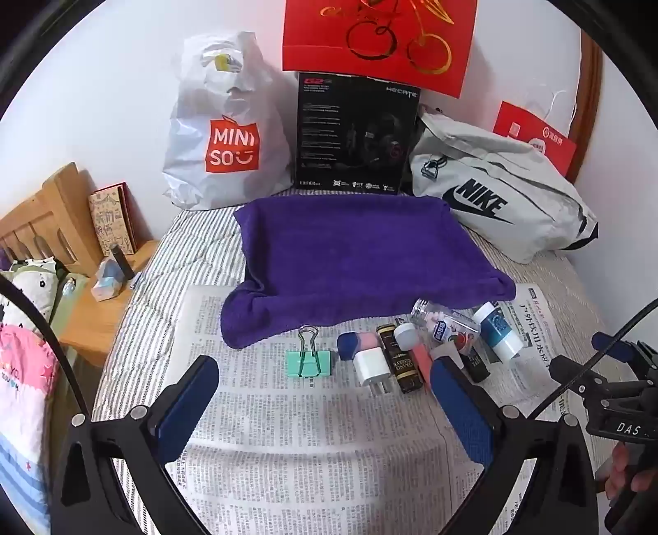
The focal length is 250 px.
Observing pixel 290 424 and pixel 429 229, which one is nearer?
pixel 290 424

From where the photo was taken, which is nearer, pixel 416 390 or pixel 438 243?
pixel 416 390

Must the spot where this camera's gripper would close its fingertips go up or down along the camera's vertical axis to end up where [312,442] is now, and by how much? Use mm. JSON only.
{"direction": "down", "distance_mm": 101}

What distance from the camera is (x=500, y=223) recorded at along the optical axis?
0.36 meters

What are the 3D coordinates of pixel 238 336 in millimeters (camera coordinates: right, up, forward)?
(-88, -52, 244)

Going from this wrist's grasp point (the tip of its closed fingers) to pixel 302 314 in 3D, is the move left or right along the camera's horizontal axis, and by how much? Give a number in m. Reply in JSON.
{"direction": "left", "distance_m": 0.023}

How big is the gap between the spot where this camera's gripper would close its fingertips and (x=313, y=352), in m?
0.11

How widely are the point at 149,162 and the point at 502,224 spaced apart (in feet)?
2.63

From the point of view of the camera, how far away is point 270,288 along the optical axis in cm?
29.8

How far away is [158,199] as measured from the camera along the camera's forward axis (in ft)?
1.81

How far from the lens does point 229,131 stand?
0.999ft

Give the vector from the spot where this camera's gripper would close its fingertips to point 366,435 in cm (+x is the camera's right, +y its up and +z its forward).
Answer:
(3.7, -9.8, 6.5)

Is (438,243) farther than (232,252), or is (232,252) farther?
(438,243)

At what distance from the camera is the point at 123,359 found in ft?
0.73

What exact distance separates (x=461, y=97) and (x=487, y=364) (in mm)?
533

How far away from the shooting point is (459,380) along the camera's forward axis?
8.5 cm

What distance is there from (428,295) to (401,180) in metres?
0.29

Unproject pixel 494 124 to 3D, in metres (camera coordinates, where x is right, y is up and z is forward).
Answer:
(0.407, 0.386, 0.408)

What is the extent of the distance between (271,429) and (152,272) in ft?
0.93

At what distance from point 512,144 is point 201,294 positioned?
0.56m

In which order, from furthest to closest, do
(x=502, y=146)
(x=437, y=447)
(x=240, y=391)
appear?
1. (x=502, y=146)
2. (x=240, y=391)
3. (x=437, y=447)

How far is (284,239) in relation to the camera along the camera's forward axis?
0.36 m

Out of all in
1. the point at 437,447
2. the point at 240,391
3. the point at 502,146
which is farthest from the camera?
the point at 502,146

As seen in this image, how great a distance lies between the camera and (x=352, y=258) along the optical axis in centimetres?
34.5

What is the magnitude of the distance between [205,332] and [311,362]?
0.12 m

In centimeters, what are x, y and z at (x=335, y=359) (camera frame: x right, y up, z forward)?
(1.1, -7.6, 25.2)

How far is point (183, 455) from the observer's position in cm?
16.1
